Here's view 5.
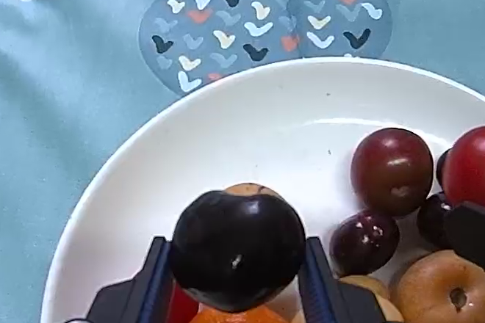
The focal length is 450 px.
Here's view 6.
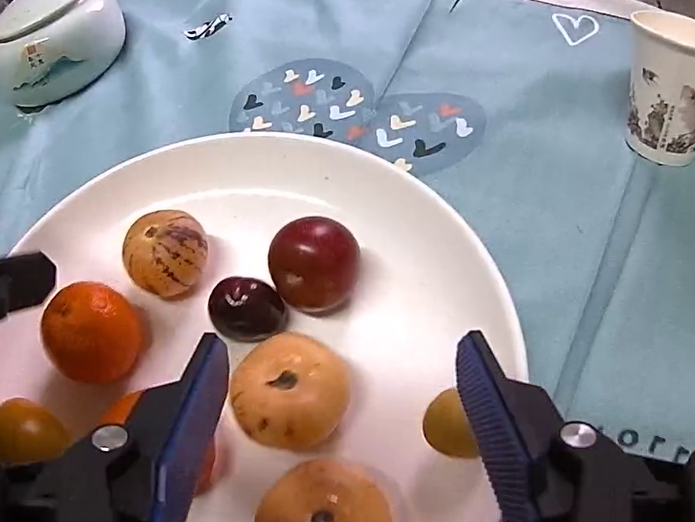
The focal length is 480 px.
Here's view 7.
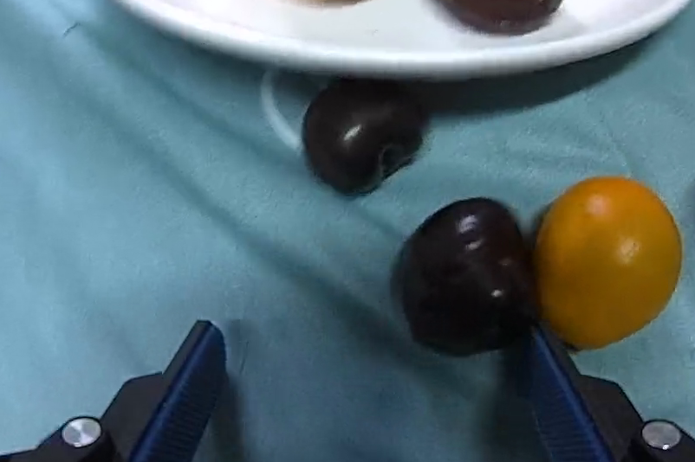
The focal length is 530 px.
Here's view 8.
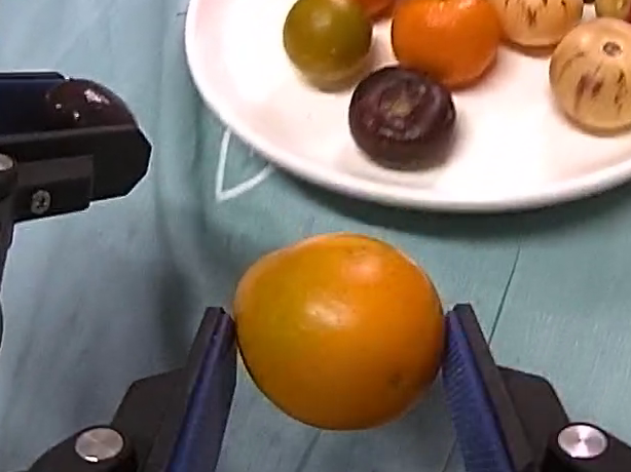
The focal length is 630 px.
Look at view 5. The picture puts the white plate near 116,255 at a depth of 185 millimeters.
